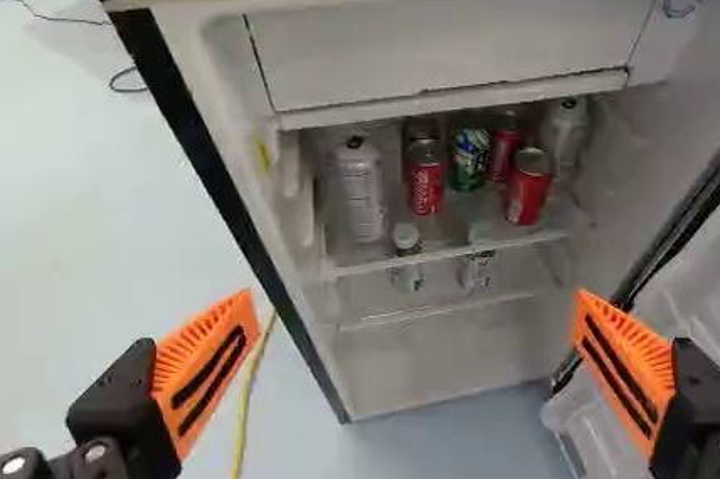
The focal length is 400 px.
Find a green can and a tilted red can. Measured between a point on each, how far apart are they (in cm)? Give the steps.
Green can: at (468, 155), depth ≈ 56.0 cm
Tilted red can: at (529, 187), depth ≈ 52.4 cm
Difference across the image ≈ 8.8 cm
Depth difference = 56.0 - 52.4 = 3.6 cm
Total distance = √(difference across the image² + depth difference²) = √(8.8² + 3.6²) = 9.5 cm
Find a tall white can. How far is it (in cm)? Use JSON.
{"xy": [359, 190], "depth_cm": 47.9}
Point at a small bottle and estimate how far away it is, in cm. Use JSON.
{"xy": [409, 244], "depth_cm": 60.5}
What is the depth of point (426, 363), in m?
0.81
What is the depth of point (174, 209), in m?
1.11
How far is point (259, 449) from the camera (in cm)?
72.4
